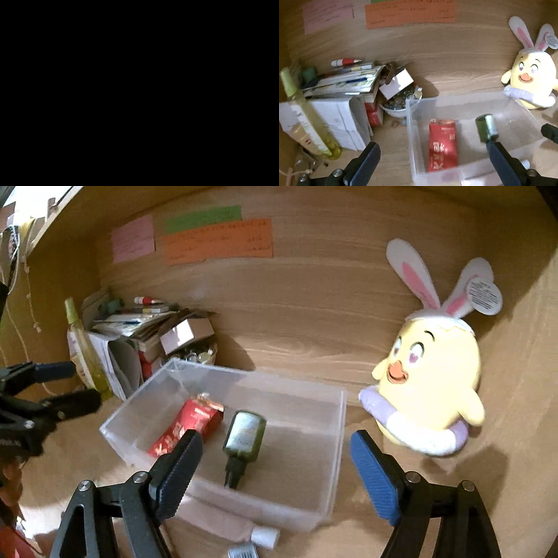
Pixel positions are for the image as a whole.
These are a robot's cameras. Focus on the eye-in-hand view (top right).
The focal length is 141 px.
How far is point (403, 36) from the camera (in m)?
0.297
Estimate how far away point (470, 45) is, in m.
0.347
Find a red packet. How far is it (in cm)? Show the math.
Position in the image: (443, 145)
Edges: (428, 145), (456, 145)
Size in pixels = 456 - 428 = 28 px
Physical size ≈ 5.5 cm
Distance from the camera = focal length · physical size / size in pixels = 141 · 5.5 / 28 = 27.7 cm
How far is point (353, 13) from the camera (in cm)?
22.8
